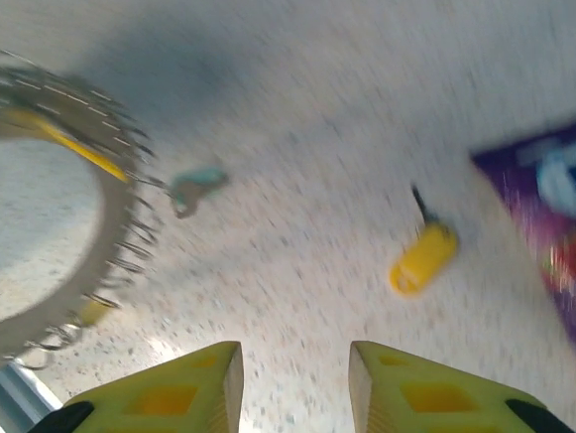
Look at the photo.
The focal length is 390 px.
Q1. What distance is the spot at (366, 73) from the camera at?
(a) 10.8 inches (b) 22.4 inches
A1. a

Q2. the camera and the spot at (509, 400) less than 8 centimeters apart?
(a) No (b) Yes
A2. b

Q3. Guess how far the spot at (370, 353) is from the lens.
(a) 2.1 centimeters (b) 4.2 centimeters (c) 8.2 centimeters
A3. c

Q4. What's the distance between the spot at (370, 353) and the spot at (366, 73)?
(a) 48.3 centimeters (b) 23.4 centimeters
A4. b

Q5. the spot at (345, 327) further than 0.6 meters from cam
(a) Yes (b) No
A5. b

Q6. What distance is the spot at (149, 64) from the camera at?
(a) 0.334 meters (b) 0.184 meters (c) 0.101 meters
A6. a

